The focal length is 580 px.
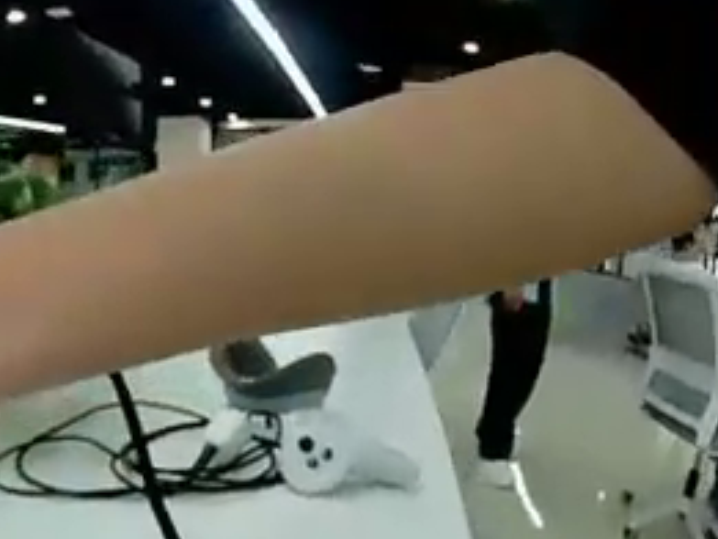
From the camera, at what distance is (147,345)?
0.14 meters

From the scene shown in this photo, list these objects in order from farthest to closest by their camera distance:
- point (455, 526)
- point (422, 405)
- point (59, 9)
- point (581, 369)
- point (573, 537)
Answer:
point (581, 369)
point (59, 9)
point (573, 537)
point (422, 405)
point (455, 526)

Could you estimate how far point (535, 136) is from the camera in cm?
15.7

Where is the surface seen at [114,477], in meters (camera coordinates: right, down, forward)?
(-0.232, 0.197, 0.496)

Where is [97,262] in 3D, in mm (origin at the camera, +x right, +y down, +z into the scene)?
(-64, -3, 135)

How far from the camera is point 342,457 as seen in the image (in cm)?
52.4

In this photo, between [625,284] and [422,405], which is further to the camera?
[625,284]

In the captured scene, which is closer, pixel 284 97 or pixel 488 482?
pixel 488 482

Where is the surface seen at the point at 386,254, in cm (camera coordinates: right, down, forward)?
(0.7, -0.4, 15.2)

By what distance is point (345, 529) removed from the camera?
45.9 centimetres

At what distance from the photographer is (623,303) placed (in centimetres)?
559.0

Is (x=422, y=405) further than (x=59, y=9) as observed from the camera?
No

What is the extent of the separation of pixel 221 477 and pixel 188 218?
43.9 cm

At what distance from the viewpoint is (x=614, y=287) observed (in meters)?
5.69

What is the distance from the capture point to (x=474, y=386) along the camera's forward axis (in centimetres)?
378.4

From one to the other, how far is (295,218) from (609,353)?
226.58 inches

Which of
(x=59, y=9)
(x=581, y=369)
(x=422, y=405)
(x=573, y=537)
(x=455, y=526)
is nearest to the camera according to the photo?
(x=455, y=526)

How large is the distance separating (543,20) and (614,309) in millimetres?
2754

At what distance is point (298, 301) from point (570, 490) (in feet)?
8.92

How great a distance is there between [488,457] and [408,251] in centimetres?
261.4

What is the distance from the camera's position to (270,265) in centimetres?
14.5

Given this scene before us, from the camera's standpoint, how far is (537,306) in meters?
2.44

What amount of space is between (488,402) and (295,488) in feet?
7.16
